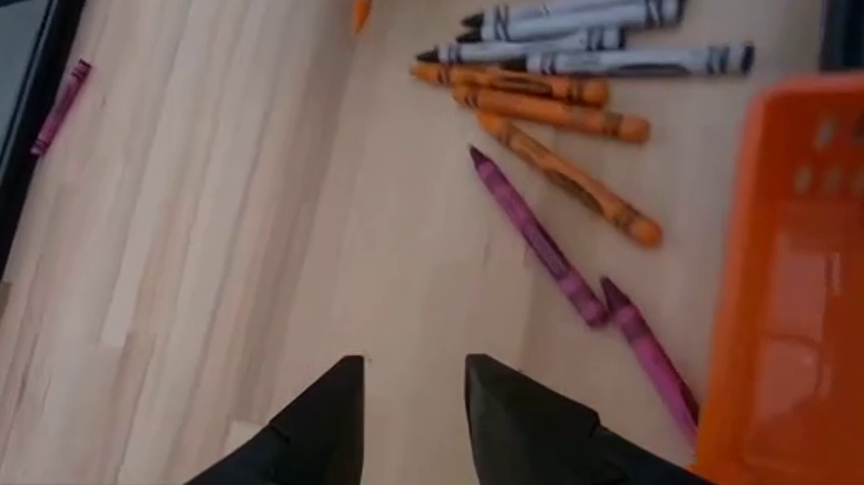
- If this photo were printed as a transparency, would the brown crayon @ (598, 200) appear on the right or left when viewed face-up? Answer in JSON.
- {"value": "right"}
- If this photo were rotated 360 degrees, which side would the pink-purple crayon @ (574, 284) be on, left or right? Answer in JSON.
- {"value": "right"}
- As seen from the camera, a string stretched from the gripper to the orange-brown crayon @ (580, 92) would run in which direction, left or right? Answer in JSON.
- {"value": "right"}
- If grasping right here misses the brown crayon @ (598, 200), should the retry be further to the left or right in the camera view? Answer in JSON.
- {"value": "right"}
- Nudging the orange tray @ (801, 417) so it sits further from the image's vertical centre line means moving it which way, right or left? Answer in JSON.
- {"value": "right"}
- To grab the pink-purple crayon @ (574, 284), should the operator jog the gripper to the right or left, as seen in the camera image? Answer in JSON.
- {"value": "right"}
